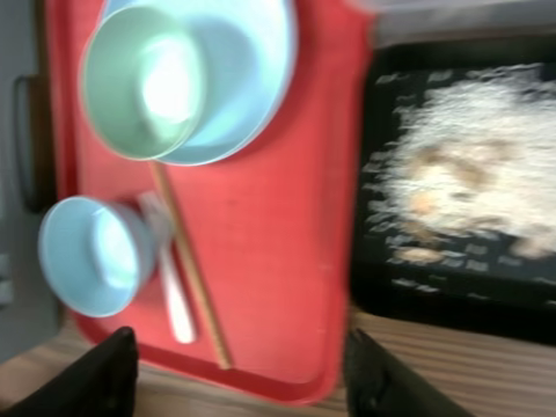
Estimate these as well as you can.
The scene depth at the surface at x=71, y=148 is 379 millimeters.
The estimated distance from the surface at x=183, y=160 to the surface at x=518, y=372 is 314 millimeters.
In this image, the depth of the surface at x=428, y=300 is roughly 305 millimeters.
The picture puts the surface at x=248, y=240 at a depth of 341 millimeters.
Between the surface at x=53, y=247 and the surface at x=518, y=372, the one that lies farther from the camera is the surface at x=53, y=247.
The z-distance from the camera to the surface at x=183, y=160 is 329 millimeters.
